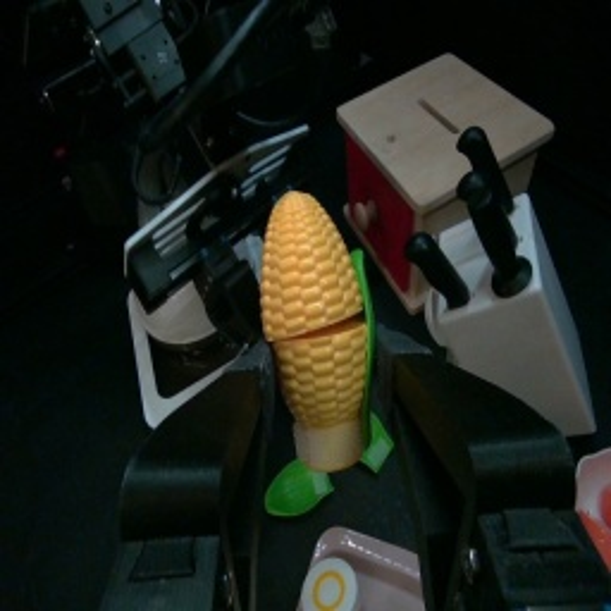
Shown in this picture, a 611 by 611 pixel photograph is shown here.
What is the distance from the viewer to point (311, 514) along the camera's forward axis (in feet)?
0.982

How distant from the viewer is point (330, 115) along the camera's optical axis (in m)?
0.595

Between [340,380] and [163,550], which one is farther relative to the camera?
[340,380]

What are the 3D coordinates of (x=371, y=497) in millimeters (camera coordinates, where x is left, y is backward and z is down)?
(-53, -296, 113)

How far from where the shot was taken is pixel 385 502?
292 millimetres

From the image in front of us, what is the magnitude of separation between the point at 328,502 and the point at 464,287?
16.4cm

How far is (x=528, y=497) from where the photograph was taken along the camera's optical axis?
71mm

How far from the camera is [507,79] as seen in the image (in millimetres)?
459

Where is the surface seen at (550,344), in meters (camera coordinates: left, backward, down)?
(-0.155, -0.234, 0.018)

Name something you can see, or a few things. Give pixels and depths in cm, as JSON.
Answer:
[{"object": "yellow corn cob", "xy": [316, 299], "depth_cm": 11.9}, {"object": "knife block", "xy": [511, 330], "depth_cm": 23.8}]

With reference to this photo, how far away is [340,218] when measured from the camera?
0.466 meters

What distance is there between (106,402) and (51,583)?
127 millimetres

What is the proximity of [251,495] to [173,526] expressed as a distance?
0.040 meters

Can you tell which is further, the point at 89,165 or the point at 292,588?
the point at 89,165

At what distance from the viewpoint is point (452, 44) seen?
50.4 centimetres

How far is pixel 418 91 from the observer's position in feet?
1.276

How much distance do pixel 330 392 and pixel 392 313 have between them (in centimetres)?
27.2

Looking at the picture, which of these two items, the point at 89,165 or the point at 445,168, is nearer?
the point at 445,168
